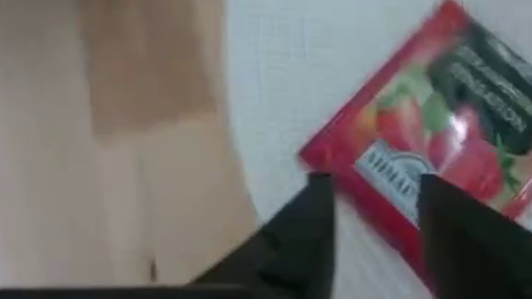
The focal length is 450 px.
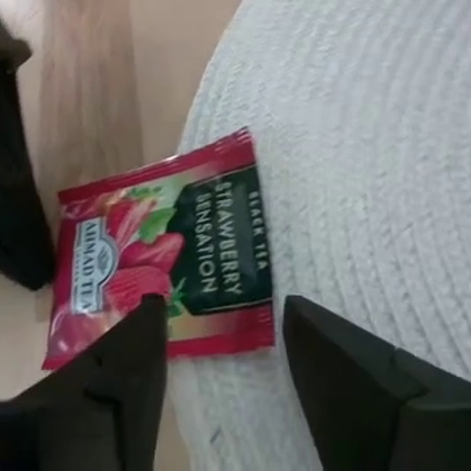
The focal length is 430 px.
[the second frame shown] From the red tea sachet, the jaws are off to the right as seen in the photo.
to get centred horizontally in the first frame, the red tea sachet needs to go left.
